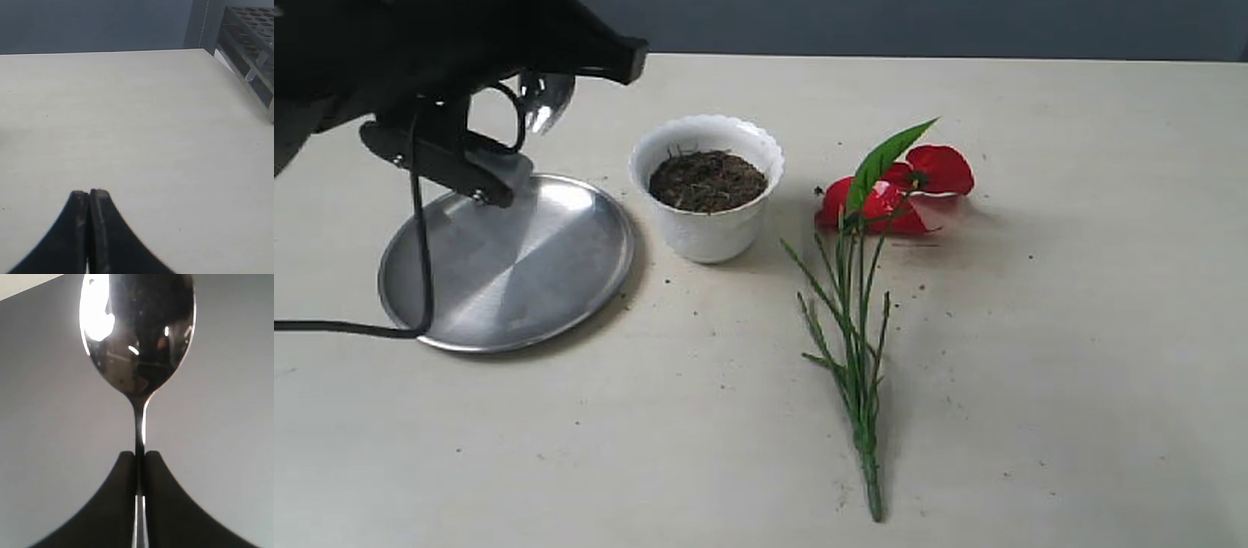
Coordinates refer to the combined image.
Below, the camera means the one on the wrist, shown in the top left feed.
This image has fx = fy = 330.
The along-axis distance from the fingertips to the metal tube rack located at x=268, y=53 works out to 0.36 metres.
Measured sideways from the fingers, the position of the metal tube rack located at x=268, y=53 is 0.25 metres right.
